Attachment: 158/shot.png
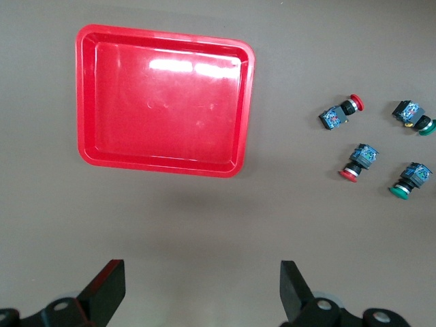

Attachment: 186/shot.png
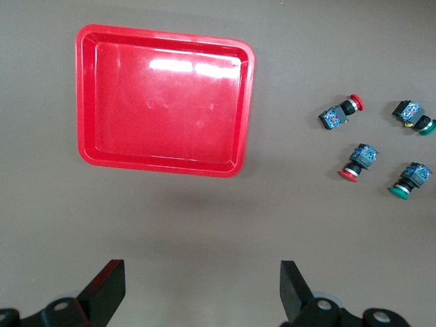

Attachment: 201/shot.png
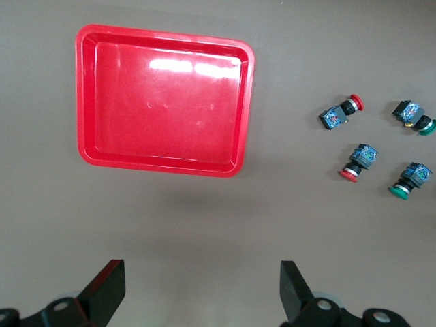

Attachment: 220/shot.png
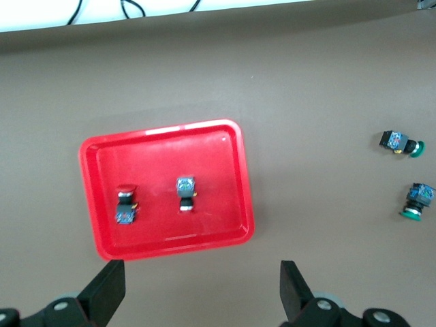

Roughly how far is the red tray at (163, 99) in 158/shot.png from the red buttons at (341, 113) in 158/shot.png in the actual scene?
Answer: 35.4 cm
